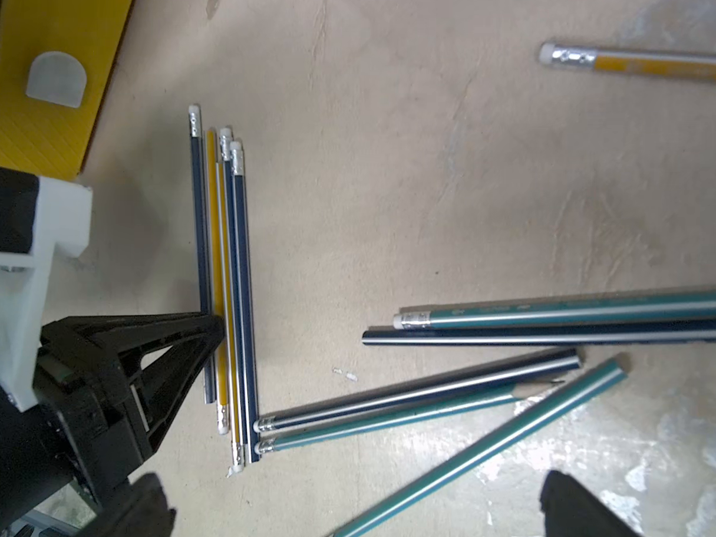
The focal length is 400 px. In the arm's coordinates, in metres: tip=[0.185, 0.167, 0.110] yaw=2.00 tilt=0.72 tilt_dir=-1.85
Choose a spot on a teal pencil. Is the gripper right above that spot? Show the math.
Teal pencil: at (468, 455)
Where the gripper would land: (476, 395)
Gap right in the picture ≈ -0.004 m
Gap up in the picture ≈ -0.028 m
Picture right, in the arm's axes = (cos(yaw), sin(yaw)) = (cos(2.00), sin(2.00)) = (-0.416, 0.909)
Picture up, in the arm's axes = (-sin(yaw), cos(yaw)) = (-0.909, -0.416)
Move = gap right × picture right + gap up × picture up = -0.004 × (-0.416, 0.909) + (-0.028) × (-0.909, -0.416) = (0.027, 0.008) m
Target = tip + move = (0.185, 0.167) + (0.027, 0.008) = (0.212, 0.175) m
Length of the move = √(0.027² + 0.008²) = 0.028 m
Lined up (within 0.02 m)? 0.028 ≥ 0.02, so no
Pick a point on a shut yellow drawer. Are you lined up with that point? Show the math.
Shut yellow drawer: at (52, 45)
Where the gripper would land: (476, 395)
Gap right in the picture ≈ -0.286 m
Gap up in the picture ≈ 0.197 m
Picture right, in the arm's axes = (cos(yaw), sin(yaw)) = (cos(2.00), sin(2.00)) = (-0.416, 0.909)
Picture up, in the arm's axes = (-sin(yaw), cos(yaw)) = (-0.909, -0.416)
Move = gap right × picture right + gap up × picture up = -0.286 × (-0.416, 0.909) + 0.197 × (-0.909, -0.416) = (-0.060, -0.342) m
Target = tip + move = (0.185, 0.167) + (-0.060, -0.342) = (0.125, -0.175) m
Length of the move = √((-0.060)² + (-0.342)²) = 0.347 m
Lined up (within 0.02 m)? 0.347 ≥ 0.02, so no
